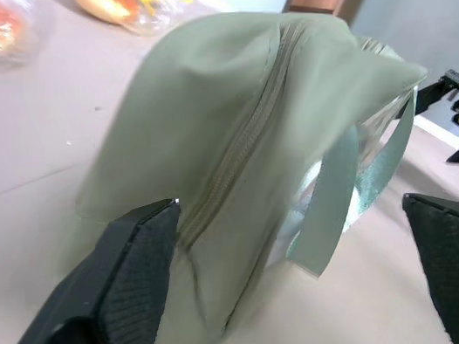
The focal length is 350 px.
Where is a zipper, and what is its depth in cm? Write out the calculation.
Pixel: (234, 159)
Edge pixels: (185, 249), (303, 23)
Span in the image = √((303 - 185)² + (249 - 23)²) = 255 px
Real span ≈ 9.4 cm
Depth = focal length × real span / span in the image = 350 × 9.4 / 255 = 12.9 cm
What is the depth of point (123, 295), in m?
0.064
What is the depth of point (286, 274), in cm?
25.0
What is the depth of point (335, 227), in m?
0.145
